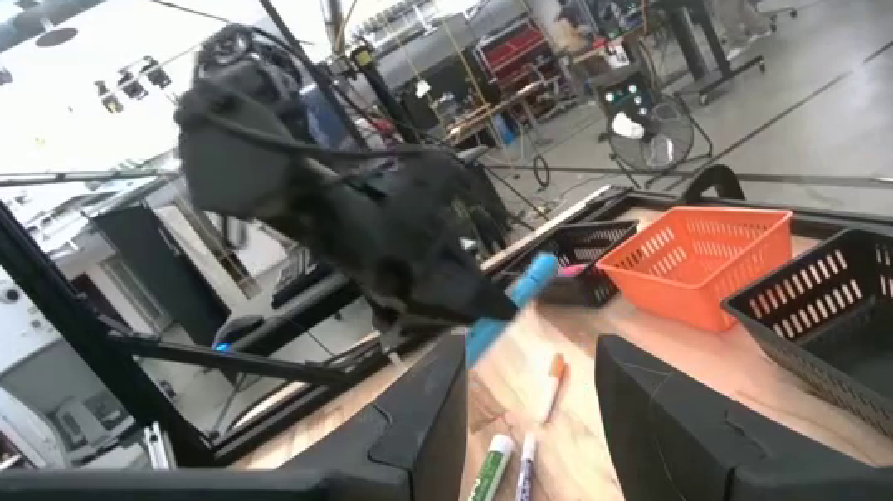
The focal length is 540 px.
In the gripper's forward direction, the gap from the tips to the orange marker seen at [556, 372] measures 33.5 centimetres.
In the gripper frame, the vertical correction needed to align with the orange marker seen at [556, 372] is 21.8 centimetres down.
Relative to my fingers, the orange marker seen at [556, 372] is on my right.
